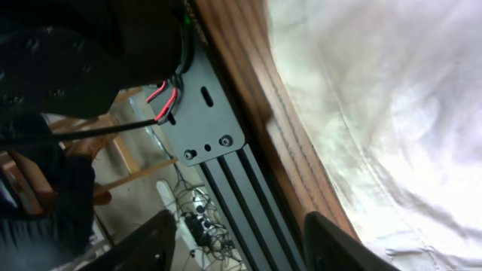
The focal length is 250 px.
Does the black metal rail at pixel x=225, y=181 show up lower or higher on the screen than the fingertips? higher
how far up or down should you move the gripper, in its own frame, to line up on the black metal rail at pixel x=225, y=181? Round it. down: 2 inches
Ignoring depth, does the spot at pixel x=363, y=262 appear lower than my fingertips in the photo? yes
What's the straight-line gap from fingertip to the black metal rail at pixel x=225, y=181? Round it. 5 inches
